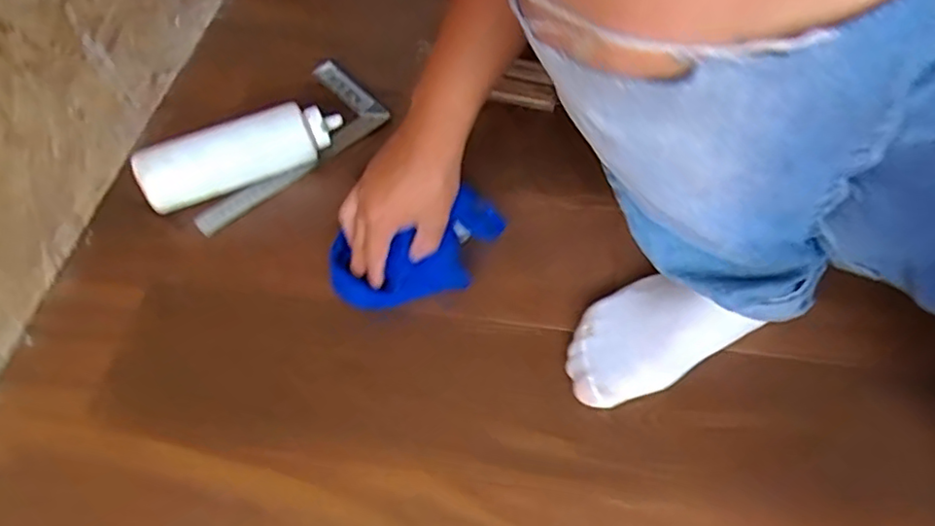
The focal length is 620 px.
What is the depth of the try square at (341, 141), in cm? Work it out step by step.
Edge pixels: (360, 84), (207, 237)
True size ~ 24.6 cm
Size in the image = sqrt((360 - 207)**2 + (237 - 84)**2) = 216 px
Depth = focal length * true size / size in the image = 620 * 24.6 / 216 = 70.6 cm
